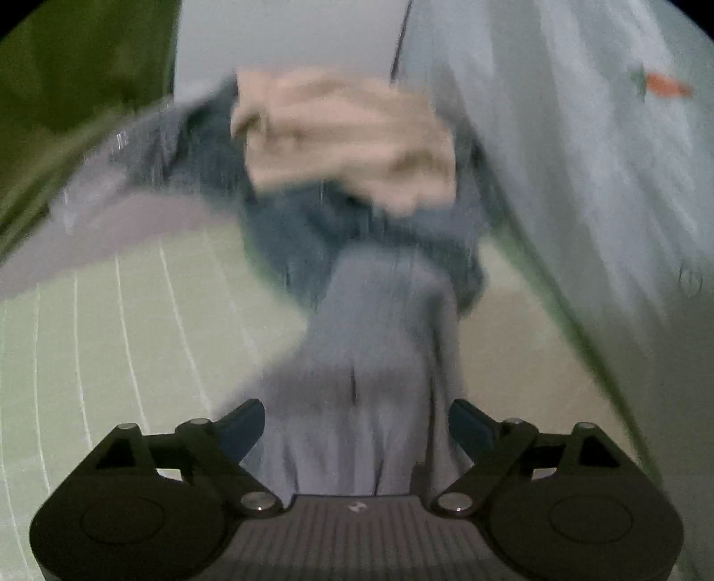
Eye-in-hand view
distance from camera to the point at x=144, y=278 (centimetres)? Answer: 25.0 cm
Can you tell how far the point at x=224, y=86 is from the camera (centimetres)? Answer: 28.9 cm
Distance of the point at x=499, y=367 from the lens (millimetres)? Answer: 286 mm
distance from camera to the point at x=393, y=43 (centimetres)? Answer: 43.5 cm
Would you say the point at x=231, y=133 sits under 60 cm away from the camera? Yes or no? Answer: yes
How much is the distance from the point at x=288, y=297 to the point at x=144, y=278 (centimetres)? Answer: 13.3 cm
